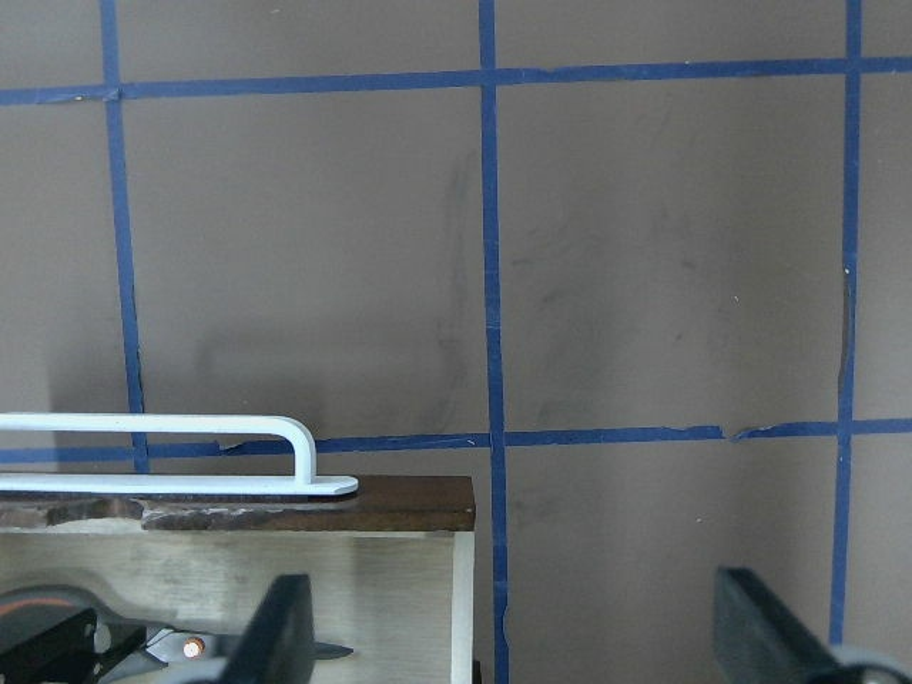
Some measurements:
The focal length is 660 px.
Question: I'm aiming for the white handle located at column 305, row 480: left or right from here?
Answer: Left

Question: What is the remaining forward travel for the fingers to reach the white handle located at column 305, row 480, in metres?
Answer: About 0.143 m

